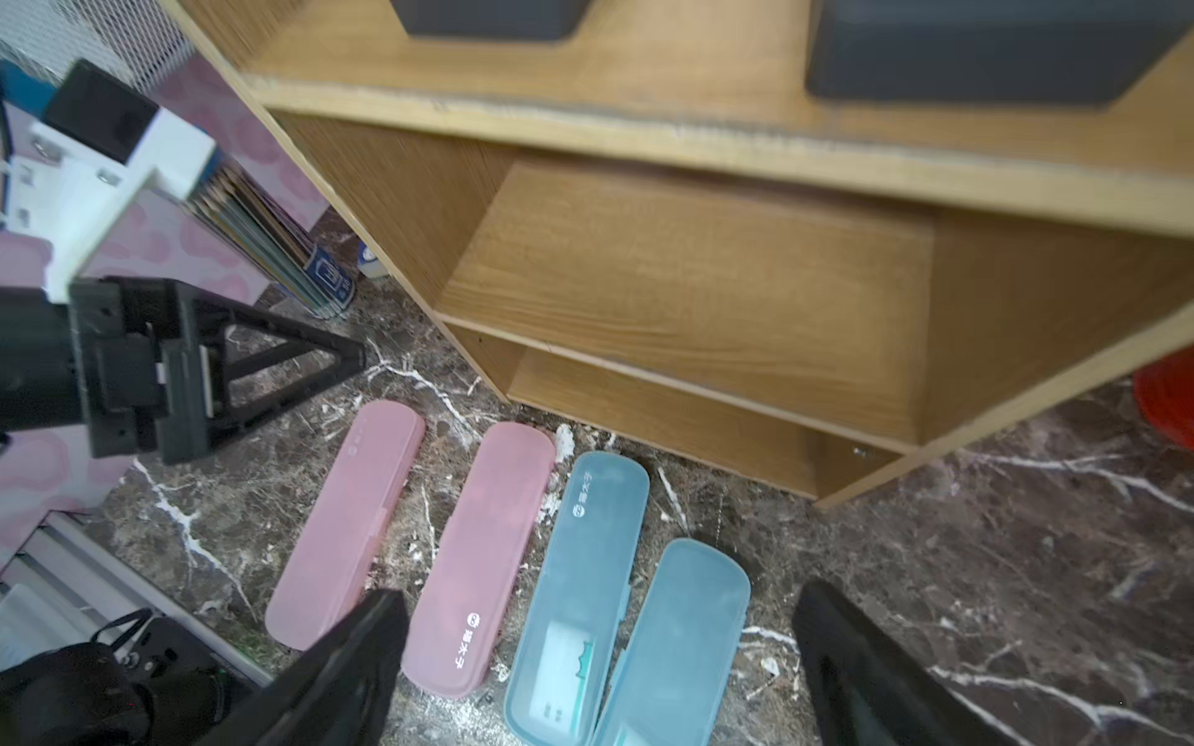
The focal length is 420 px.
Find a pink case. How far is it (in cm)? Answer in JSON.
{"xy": [321, 584], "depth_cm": 38.4}
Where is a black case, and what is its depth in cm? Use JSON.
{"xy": [889, 50], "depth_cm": 9.3}
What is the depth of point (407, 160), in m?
0.251
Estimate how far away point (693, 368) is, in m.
0.250
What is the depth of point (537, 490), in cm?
39.2
